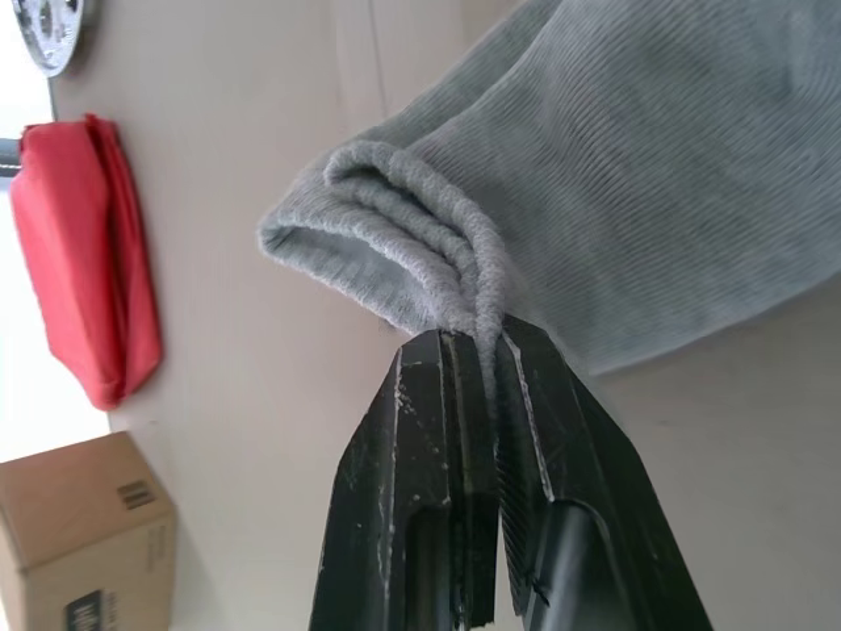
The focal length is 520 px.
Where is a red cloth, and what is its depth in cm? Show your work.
Location: (74, 200)
Edges: (54, 122), (123, 399)
Size in pixels = √((123 − 54)² + (399 − 122)²) = 285 px
Real size ≈ 20.9 cm
Depth = focal length × real size / size in pixels = 520 × 20.9 / 285 = 38.1 cm
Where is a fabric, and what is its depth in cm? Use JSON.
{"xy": [618, 178], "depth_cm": 10.7}
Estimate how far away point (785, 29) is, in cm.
8.8
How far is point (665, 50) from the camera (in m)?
0.095
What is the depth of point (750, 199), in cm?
9.8
